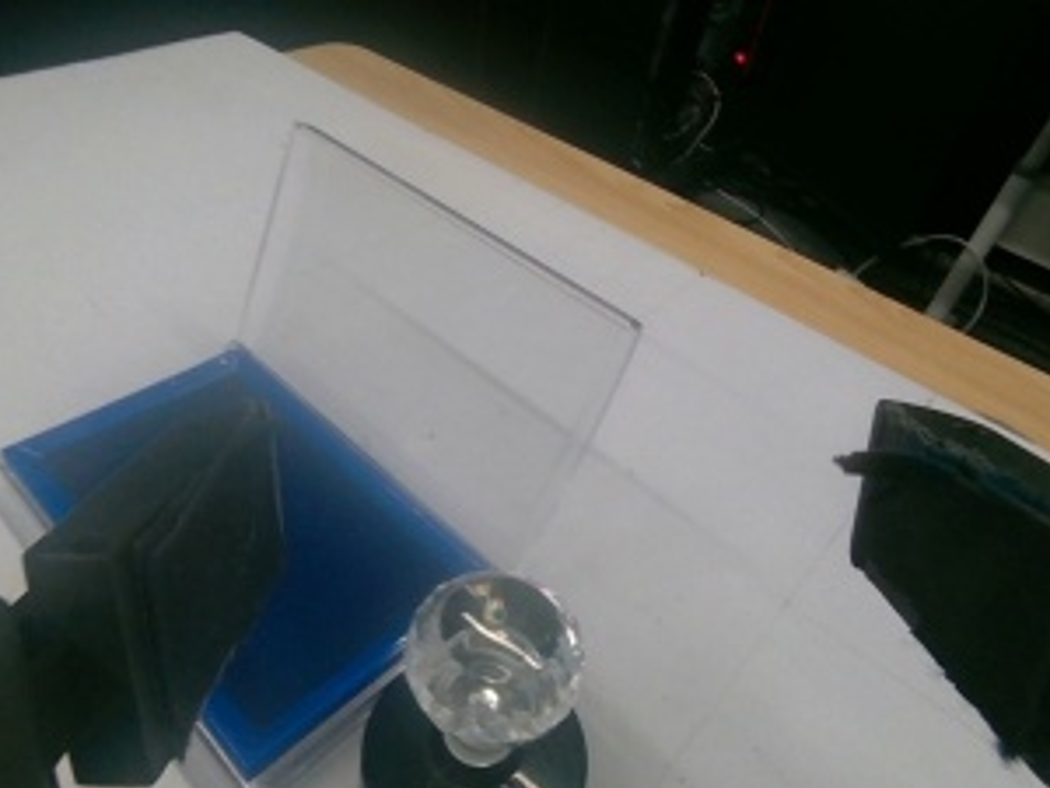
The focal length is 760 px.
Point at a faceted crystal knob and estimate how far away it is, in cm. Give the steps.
Position in the image: (495, 656)
Endpoints: (448, 583), (538, 733)
Apparent span = √((538 − 448)² + (733 − 583)²) = 175 px
Physical span ≈ 3.2 cm
Depth = focal length × physical span / apparent span = 760 × 3.2 / 175 = 13.9 cm
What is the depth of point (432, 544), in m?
0.224
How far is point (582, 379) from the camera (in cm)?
20.2
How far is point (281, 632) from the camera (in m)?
0.200
